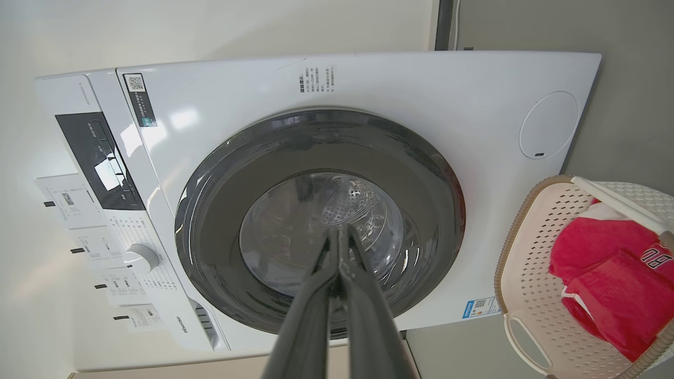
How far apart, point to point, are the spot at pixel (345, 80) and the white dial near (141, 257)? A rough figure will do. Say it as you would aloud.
four hundred sixty-five millimetres

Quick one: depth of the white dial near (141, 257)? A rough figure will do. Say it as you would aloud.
four hundred fifty-eight millimetres

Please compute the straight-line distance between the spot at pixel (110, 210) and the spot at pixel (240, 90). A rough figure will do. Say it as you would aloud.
three hundred twelve millimetres

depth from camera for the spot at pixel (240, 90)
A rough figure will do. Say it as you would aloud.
three hundred thirty-seven millimetres

